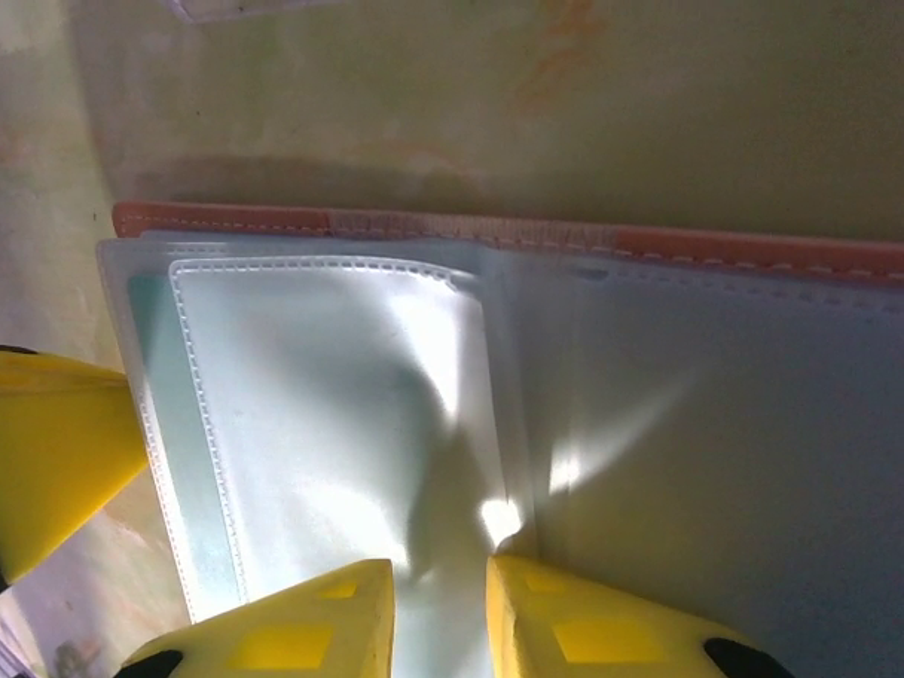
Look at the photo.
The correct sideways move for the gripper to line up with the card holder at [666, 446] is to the right.
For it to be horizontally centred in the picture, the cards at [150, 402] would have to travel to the right.
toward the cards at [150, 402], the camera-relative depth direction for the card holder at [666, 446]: farther
